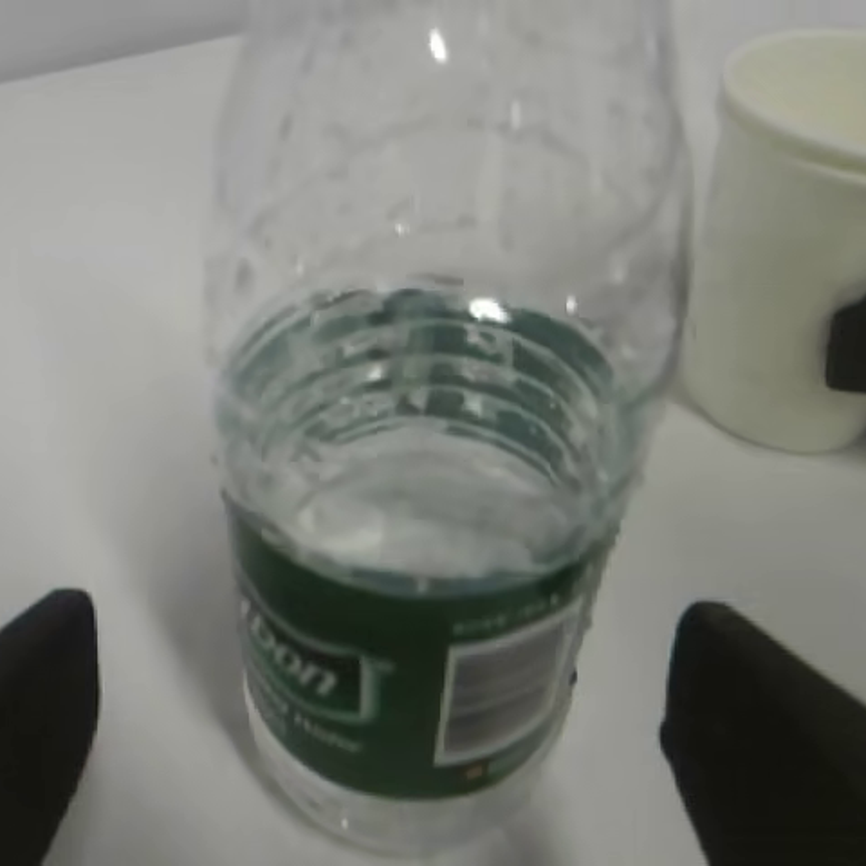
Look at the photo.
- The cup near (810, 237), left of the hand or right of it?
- Pretty sure it's right.
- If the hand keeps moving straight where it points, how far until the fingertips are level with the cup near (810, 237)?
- Looks like 9.3 centimetres.
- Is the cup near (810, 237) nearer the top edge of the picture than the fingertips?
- Yes.
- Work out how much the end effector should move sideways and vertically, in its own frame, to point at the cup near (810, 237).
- The gripper should go 9.1 centimetres to the right and 3.7 centimetres up.
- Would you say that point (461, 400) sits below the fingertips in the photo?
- No.
